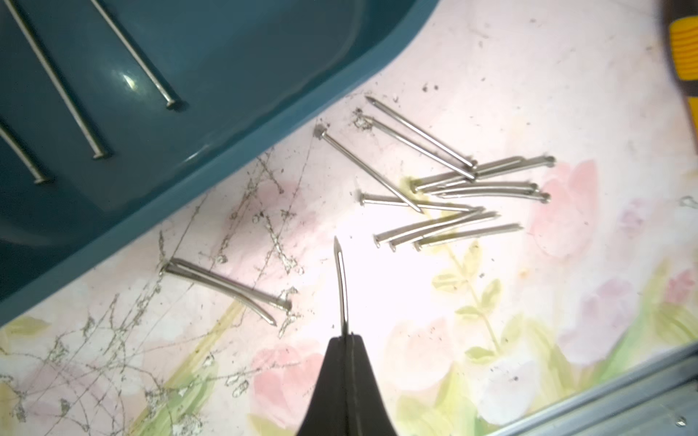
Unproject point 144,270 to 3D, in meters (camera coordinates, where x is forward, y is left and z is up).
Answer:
(0.141, 0.115, -0.031)

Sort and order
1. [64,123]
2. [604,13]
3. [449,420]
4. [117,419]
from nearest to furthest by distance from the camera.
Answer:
[64,123]
[604,13]
[117,419]
[449,420]

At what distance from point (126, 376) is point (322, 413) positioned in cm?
17.2

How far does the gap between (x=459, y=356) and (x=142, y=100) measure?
9.87 inches

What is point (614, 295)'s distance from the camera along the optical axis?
0.19 m

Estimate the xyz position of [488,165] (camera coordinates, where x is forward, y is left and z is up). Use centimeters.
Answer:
(15.2, -9.0, 2.8)

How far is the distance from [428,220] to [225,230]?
0.12 meters

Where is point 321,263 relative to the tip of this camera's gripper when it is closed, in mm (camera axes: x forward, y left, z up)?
(59, 14, 20)

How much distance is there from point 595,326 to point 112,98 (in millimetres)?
353

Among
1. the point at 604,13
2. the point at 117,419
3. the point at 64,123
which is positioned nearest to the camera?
the point at 64,123

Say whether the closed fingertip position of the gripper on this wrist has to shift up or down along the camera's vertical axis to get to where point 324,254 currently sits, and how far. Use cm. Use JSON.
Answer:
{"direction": "up", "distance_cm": 2.6}

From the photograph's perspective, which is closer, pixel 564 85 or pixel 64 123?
pixel 64 123

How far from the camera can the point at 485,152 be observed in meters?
0.15

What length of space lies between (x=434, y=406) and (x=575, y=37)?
0.26m

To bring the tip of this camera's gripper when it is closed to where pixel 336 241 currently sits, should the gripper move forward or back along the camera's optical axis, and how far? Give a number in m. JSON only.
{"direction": "forward", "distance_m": 0.056}

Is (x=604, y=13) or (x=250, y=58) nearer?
(x=250, y=58)

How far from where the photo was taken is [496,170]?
153 mm

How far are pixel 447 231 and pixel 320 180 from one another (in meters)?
0.09

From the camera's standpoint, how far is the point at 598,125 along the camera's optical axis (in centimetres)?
15.5

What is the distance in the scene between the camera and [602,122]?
0.15 meters

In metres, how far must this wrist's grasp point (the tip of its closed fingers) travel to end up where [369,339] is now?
0.09

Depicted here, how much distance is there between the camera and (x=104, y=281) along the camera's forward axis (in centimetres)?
13.9

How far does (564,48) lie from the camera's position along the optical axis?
141mm

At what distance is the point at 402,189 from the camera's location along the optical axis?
0.15 m

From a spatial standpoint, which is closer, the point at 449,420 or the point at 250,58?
the point at 250,58

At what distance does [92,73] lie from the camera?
112 mm

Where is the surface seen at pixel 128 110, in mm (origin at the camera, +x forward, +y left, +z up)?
(118, 104, 46)
